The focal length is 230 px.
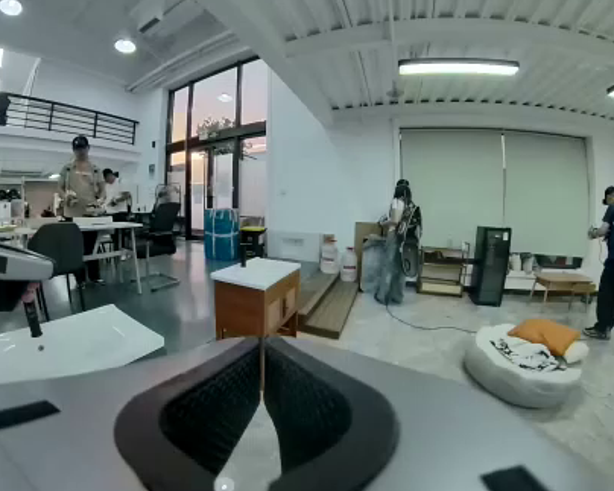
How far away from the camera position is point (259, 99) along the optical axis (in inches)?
173.80

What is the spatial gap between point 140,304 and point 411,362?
242.8cm

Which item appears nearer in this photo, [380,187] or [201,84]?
[380,187]

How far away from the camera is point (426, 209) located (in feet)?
11.512

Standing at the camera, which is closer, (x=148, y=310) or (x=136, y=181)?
(x=148, y=310)

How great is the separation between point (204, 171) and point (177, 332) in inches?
182.68

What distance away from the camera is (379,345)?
204.7 centimetres

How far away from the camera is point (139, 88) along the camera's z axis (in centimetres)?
488.9

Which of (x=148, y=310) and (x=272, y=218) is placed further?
(x=272, y=218)

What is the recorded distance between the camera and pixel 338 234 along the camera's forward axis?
391.7 centimetres

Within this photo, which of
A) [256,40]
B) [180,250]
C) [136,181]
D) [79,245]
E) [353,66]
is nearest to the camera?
[79,245]

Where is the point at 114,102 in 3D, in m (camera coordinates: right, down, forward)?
(-5.406, -4.164, 4.528)

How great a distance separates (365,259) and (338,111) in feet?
8.091

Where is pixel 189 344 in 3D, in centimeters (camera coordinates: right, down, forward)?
(-77.1, 68.3, 136.8)

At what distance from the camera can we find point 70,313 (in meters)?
1.320

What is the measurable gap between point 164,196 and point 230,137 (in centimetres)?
249.2

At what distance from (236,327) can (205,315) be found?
1.870 feet

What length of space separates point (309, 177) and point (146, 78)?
5.668 m

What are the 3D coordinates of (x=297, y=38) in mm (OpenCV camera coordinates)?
(-17, -2036, 1810)

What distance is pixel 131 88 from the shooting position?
481.3 centimetres

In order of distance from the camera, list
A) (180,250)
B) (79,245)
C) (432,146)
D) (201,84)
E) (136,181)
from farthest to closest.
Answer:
(136,181), (201,84), (180,250), (432,146), (79,245)

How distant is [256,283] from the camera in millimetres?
1329

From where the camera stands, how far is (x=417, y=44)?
6.067 feet
